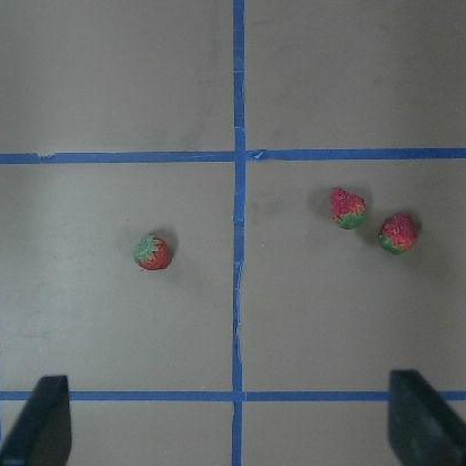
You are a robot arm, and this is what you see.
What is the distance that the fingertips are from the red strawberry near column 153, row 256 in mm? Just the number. 313
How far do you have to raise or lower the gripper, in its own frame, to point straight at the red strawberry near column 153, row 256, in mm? down by 28
